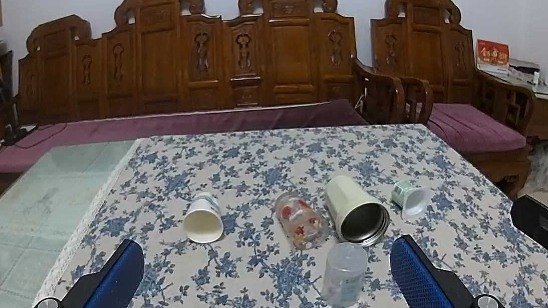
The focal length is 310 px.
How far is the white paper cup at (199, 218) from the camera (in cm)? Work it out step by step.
Actual size ≈ 6.6 cm
Edge pixels: (183, 222), (220, 215)
Size in the image = √((220 − 183)² + (222 − 215)²) = 38 px
Distance = focal length × actual size ÷ size in the image = 310 × 6.6 ÷ 38 = 53.8 cm
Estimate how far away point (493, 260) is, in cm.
42.1
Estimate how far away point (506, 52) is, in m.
1.487
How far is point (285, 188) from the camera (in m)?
0.674
